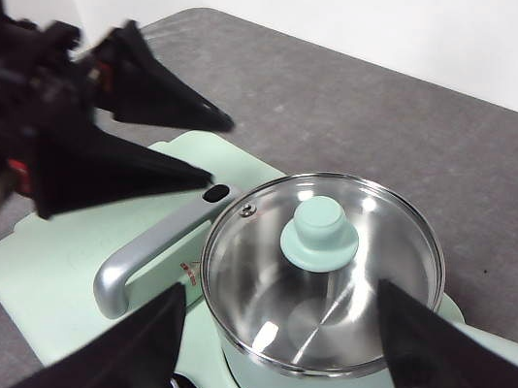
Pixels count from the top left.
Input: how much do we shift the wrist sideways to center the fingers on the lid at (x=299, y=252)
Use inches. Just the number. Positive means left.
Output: -0.4
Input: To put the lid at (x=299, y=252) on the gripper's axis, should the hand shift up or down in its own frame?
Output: down
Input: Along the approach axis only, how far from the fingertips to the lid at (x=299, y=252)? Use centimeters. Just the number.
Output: 12.9
